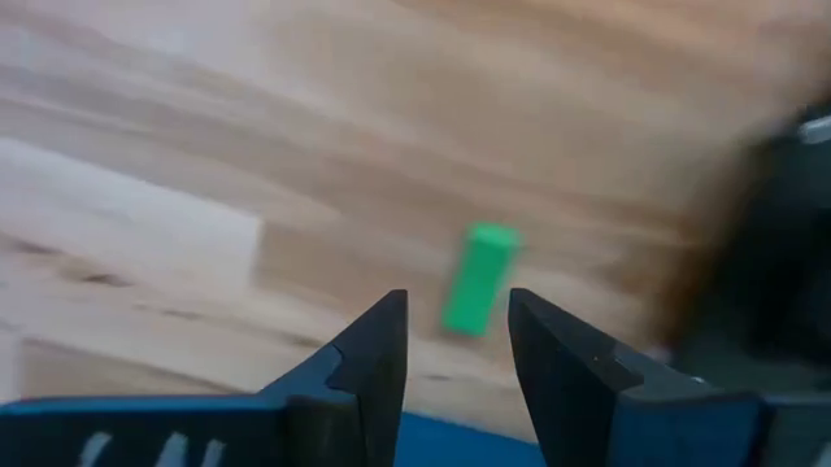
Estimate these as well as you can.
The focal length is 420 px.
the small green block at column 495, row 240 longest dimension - 5.3 centimeters
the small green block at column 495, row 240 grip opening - 2.1 centimeters
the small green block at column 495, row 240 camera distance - 18.6 centimeters
